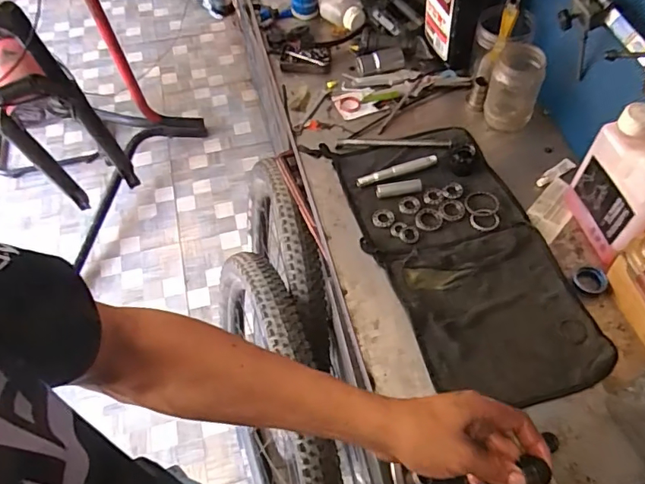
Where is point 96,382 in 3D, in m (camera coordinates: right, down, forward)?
(-0.178, 0.111, 0.404)

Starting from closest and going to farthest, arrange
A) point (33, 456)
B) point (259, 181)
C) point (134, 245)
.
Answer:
point (33, 456), point (259, 181), point (134, 245)

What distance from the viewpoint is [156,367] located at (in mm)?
409

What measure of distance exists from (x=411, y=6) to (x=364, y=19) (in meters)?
0.090

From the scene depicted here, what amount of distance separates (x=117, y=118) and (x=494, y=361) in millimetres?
1715

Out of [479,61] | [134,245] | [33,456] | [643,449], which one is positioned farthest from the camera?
[134,245]

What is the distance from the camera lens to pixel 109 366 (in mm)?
401

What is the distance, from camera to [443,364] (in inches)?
22.56

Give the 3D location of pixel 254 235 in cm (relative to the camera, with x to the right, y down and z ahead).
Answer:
(-19.2, -2.0, 142.3)

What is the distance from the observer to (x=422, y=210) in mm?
697

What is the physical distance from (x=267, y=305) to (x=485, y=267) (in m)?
0.373

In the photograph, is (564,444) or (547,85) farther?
(547,85)

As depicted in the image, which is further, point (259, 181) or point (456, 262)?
point (259, 181)

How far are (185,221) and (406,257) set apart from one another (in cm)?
123.4

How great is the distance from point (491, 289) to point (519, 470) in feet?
0.883

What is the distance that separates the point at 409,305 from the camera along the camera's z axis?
24.21 inches

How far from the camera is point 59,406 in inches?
11.71

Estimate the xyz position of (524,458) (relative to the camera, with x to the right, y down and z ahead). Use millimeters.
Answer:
(171, 182, 409)

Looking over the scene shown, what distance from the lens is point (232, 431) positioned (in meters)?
1.357

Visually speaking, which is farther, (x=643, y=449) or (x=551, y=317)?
(x=551, y=317)

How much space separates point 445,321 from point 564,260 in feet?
0.638

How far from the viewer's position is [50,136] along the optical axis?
75.93 inches

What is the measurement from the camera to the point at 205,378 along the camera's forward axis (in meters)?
0.410
